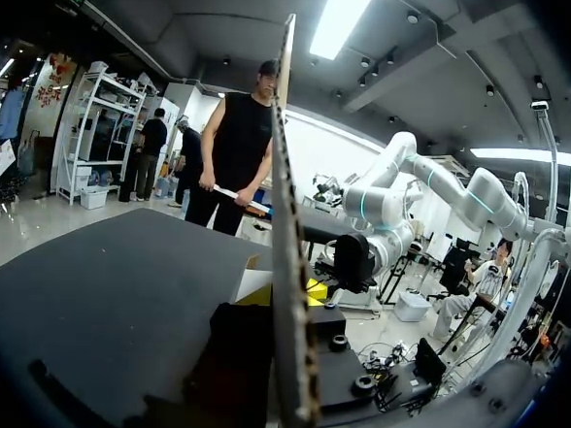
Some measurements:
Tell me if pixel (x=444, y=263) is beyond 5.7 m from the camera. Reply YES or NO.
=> NO
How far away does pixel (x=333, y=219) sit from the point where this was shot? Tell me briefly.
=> Its depth is about 2.00 m.
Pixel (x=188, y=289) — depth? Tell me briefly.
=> That's 0.35 m.
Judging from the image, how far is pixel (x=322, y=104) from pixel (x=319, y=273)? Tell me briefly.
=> Roughly 4.77 m.
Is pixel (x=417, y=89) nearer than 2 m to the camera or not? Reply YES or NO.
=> NO
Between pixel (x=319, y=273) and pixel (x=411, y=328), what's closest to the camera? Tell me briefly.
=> Pixel (x=319, y=273) is nearer.
